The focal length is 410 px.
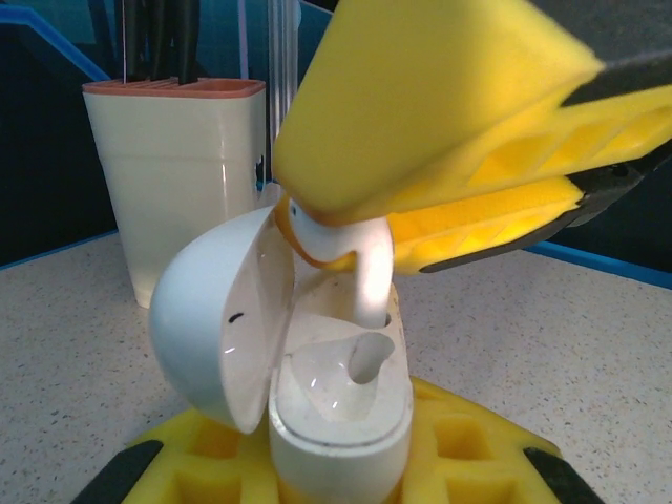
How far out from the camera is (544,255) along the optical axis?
0.575m

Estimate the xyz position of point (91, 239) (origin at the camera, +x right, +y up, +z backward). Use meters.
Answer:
(-0.333, 0.016, -0.553)

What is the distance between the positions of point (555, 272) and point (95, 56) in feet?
2.076

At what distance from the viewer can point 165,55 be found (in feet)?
1.233

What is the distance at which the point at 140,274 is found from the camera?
1.243 ft

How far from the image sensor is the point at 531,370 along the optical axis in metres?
0.341

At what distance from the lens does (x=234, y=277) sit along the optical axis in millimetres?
56

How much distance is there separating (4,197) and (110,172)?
23.7 cm

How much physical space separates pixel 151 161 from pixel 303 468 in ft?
1.060

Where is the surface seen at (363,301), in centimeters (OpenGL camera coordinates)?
(0.5, -0.9, -7.0)

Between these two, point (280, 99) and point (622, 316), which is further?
point (280, 99)

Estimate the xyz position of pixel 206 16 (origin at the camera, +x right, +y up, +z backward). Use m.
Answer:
(-0.197, 0.357, -0.615)

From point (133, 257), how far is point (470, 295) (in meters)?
0.342

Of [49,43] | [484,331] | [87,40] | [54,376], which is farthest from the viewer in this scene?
[87,40]

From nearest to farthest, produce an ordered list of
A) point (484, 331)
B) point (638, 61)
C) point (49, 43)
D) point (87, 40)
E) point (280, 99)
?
point (638, 61) → point (484, 331) → point (49, 43) → point (87, 40) → point (280, 99)

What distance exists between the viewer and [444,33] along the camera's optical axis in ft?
0.147

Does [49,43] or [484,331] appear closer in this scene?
[484,331]

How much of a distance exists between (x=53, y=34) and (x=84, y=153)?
137 mm

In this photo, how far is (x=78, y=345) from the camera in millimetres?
344

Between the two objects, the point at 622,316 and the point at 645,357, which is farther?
the point at 622,316

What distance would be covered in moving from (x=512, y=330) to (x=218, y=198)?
29.7 centimetres

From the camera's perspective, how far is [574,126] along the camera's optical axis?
5.2cm

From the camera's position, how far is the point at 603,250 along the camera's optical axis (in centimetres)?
56.9
